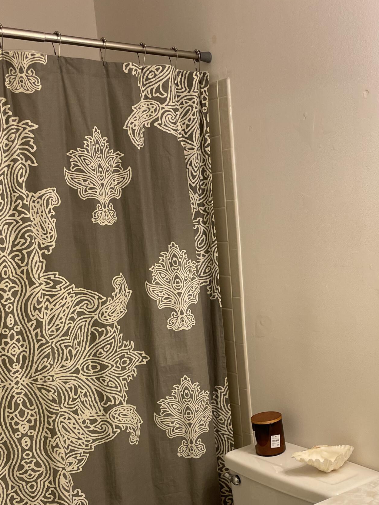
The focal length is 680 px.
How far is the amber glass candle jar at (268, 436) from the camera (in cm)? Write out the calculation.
Edges: (264, 411), (271, 456)
Real size ≈ 13.4 cm
Size in pixels = √((271 - 264)² + (456 - 411)²) = 46 px
Depth = focal length · real size / size in pixels = 680 · 13.4 / 46 = 198.1 cm
